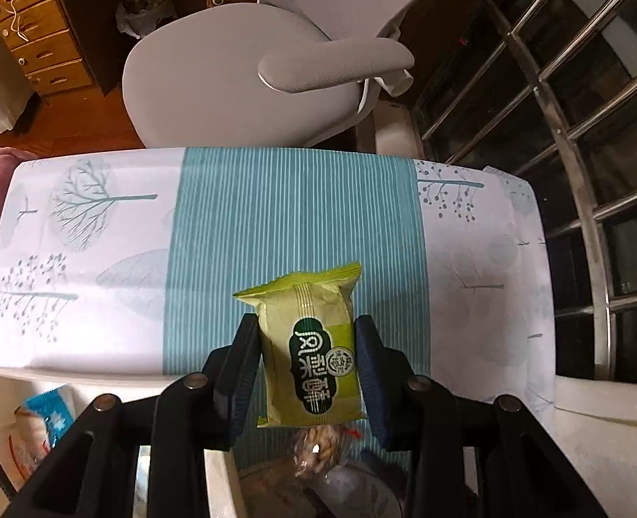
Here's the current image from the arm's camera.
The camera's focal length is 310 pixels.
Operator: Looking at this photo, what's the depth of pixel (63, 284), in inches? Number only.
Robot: 8.3
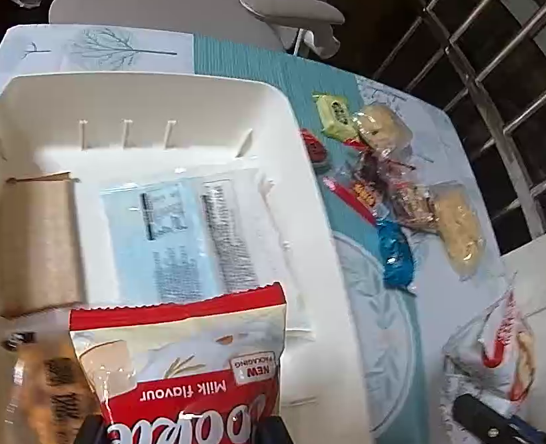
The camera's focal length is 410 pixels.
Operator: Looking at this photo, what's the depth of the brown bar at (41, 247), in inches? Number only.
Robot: 10.6
